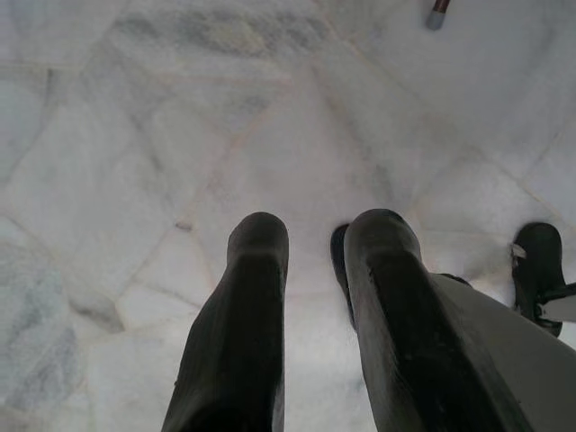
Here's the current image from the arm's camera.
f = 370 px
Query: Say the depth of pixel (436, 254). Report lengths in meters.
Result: Estimated at 0.598 meters.
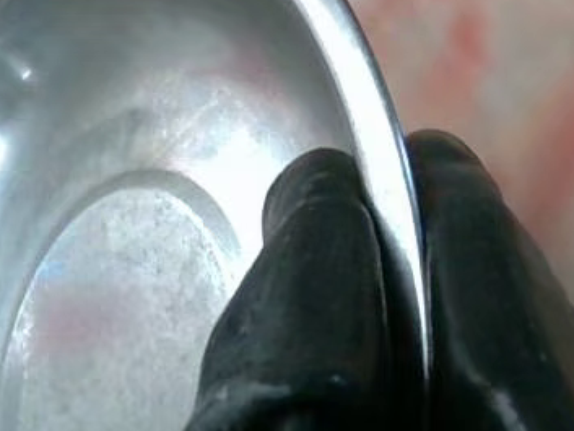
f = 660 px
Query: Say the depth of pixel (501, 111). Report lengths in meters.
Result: Estimated at 0.211 meters.
